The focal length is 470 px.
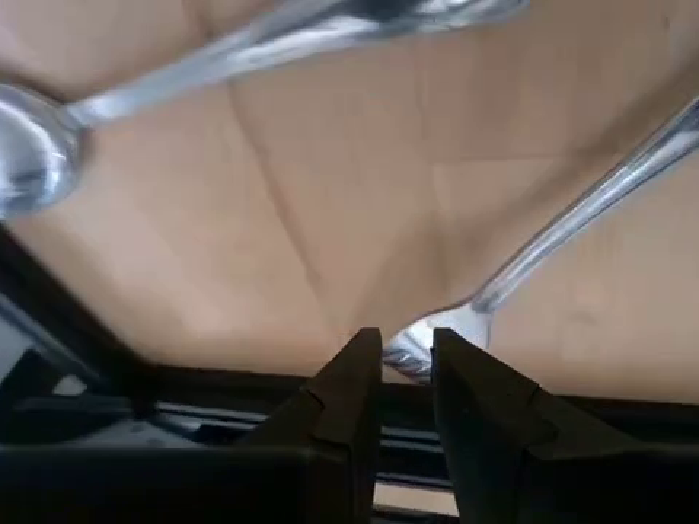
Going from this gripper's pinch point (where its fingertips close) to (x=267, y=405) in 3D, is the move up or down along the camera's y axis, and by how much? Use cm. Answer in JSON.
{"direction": "down", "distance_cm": 4.4}

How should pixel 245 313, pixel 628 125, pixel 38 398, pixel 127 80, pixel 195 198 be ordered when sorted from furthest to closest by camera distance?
1. pixel 38 398
2. pixel 245 313
3. pixel 195 198
4. pixel 127 80
5. pixel 628 125

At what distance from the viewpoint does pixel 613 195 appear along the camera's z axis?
0.343ft

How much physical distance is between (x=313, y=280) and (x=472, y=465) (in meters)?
0.087

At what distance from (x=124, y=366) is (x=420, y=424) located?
0.142m

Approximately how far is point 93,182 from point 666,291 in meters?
0.165

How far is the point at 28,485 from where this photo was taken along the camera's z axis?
0.117 ft

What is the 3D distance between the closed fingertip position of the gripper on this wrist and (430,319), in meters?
0.047

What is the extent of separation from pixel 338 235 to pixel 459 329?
52 mm

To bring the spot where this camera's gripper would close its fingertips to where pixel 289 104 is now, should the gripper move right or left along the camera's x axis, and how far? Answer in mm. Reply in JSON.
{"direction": "left", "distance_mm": 29}

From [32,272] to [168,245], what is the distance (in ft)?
0.224

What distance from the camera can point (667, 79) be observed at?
84 mm

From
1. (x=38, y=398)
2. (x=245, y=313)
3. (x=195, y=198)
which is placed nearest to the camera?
(x=195, y=198)

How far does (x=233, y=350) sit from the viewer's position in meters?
0.205

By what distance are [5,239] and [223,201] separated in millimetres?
95

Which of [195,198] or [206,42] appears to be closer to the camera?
[206,42]

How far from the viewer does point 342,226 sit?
133mm

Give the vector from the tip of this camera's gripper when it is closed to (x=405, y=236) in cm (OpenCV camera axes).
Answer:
(0.1, -2.7, 2.2)

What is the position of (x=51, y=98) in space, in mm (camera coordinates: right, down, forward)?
(-76, -42, 123)

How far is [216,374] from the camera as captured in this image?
0.227 meters

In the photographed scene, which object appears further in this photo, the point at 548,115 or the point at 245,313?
the point at 245,313

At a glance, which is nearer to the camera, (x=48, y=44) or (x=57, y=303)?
(x=48, y=44)

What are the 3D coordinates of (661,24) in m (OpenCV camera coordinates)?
(0.053, -0.041, 0.078)

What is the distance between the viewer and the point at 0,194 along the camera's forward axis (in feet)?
0.428

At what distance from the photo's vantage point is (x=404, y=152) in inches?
4.32

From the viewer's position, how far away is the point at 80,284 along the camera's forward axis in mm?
191

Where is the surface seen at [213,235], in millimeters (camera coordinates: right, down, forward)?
(-42, -8, 149)
